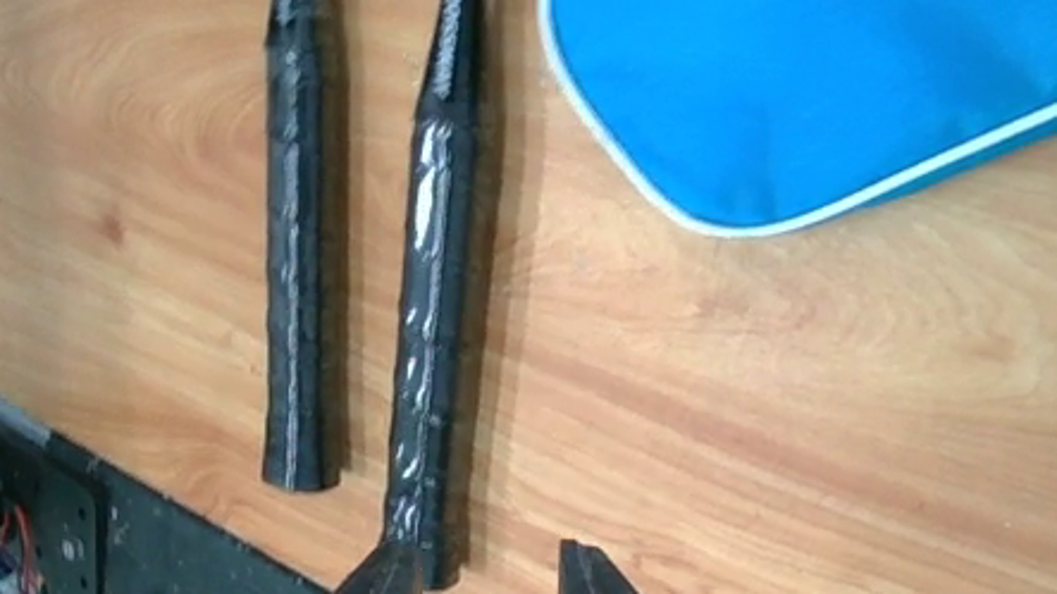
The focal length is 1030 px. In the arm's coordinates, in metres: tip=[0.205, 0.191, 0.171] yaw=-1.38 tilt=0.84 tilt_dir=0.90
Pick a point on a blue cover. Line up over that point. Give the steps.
Blue cover: pixel (824, 34)
Going straight down, the gripper lands at: (830, 370)
Gap right in the picture ~ 0.000 m
Gap up in the picture ~ 0.083 m
Picture right, in the arm's axes = (cos(yaw), sin(yaw)) = (cos(-1.38), sin(-1.38)) = (0.190, -0.982)
Picture up, in the arm's axes = (-sin(yaw), cos(yaw)) = (0.982, 0.190)
Move = gap right * picture right + gap up * picture up = 0.000 * (0.190, -0.982) + 0.083 * (0.982, 0.190) = (0.082, 0.016) m
Goal = tip + move = (0.205, 0.191) + (0.082, 0.016) = (0.287, 0.207) m
Length of the move = sqrt(0.082**2 + 0.016**2) = 0.084 m
Lined up to begin with (within 0.02 m)? 0.084 >= 0.02, so no
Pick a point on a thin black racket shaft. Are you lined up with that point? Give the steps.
Thin black racket shaft: pixel (299, 423)
Going straight down, the gripper lands at: (830, 370)
Gap right in the picture ~ -0.184 m
Gap up in the picture ~ -0.038 m
Picture right, in the arm's axes = (cos(yaw), sin(yaw)) = (cos(-1.38), sin(-1.38)) = (0.190, -0.982)
Picture up, in the arm's axes = (-sin(yaw), cos(yaw)) = (0.982, 0.190)
Move = gap right * picture right + gap up * picture up = -0.184 * (0.190, -0.982) + (-0.038) * (0.982, 0.190) = (-0.072, 0.173) m
Goal = tip + move = (0.205, 0.191) + (-0.072, 0.173) = (0.133, 0.364) m
Length of the move = sqrt((-0.072)**2 + 0.173**2) = 0.187 m
Lined up (within 0.02 m)? 0.187 >= 0.02, so no
